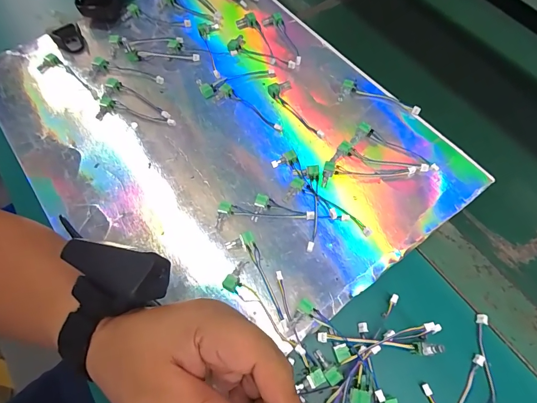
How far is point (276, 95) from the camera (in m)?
0.392
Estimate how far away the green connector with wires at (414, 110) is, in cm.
40.2
